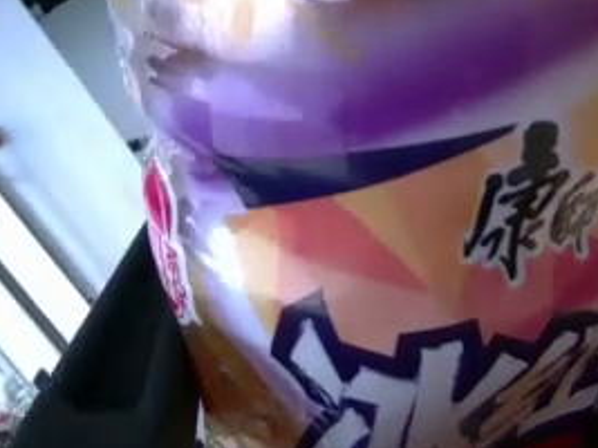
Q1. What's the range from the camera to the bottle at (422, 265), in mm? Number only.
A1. 68

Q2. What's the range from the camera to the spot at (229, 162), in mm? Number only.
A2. 67

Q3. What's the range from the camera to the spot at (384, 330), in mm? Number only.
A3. 71

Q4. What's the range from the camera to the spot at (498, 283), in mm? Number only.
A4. 70

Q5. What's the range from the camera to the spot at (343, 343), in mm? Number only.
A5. 73

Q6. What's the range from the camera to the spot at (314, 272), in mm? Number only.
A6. 70

